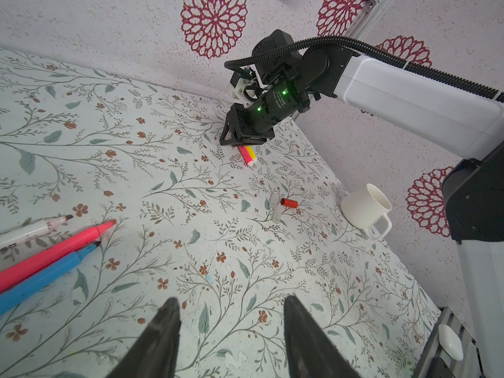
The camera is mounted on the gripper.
- Should the end effector go left or right so it's aligned with the red-pink pen?
Options: left | right
- left
- How much reach is still needed along the approach axis to get level with the red-pink pen?
Options: 38 mm | 19 mm | 79 mm
- 79 mm
